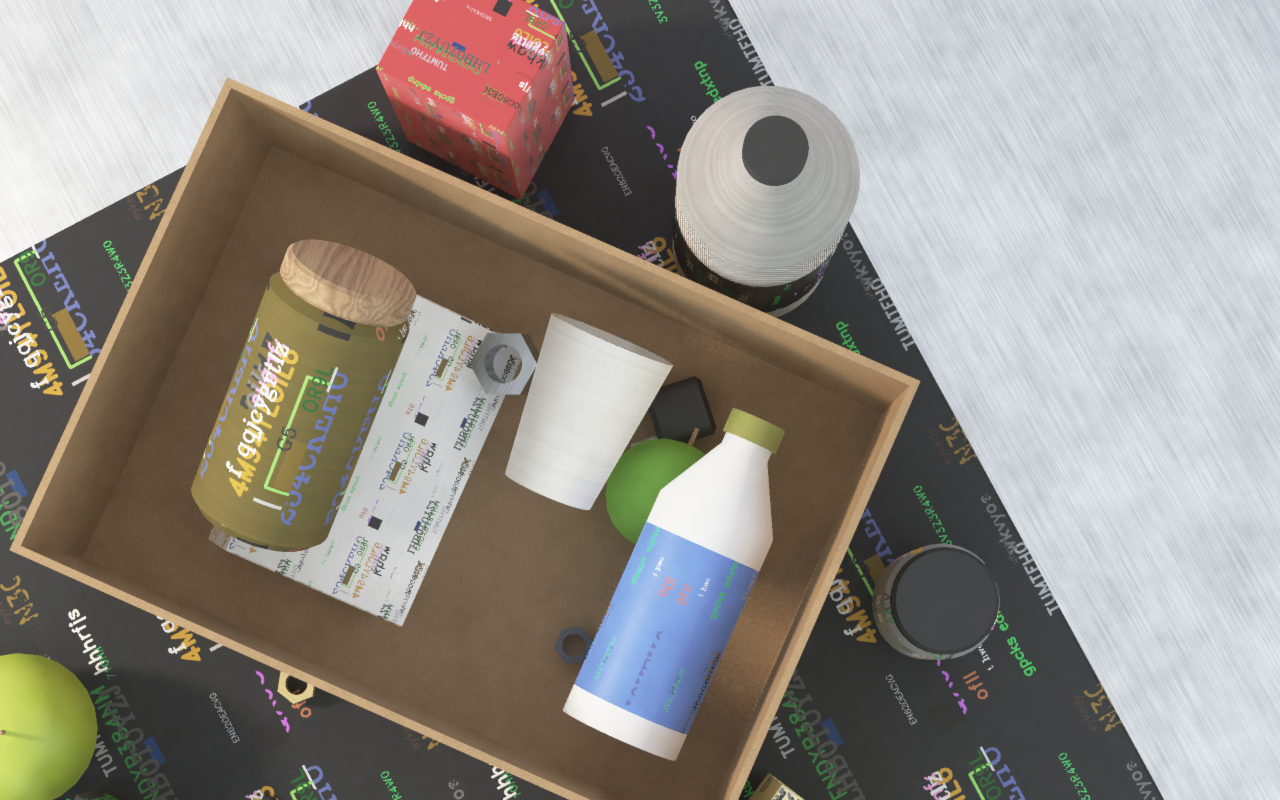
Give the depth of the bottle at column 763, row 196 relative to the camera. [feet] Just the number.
4.6
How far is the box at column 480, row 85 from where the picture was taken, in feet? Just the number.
4.8
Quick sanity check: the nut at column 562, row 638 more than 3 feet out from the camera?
yes
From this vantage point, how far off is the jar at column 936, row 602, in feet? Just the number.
5.1
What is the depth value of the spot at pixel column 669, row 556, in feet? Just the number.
5.0
